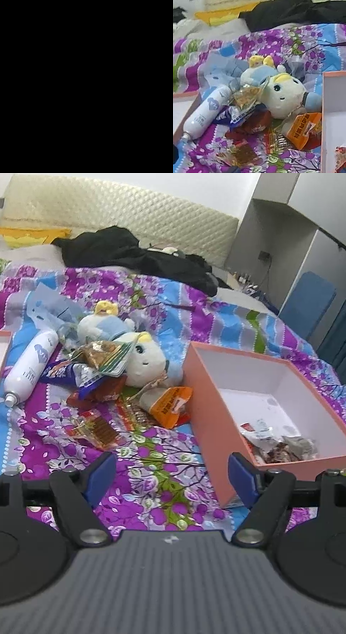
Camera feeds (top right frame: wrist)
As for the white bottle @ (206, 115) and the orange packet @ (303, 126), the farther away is the white bottle.
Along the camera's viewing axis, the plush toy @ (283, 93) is 58 centimeters out.
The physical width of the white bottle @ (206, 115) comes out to 6 centimeters.
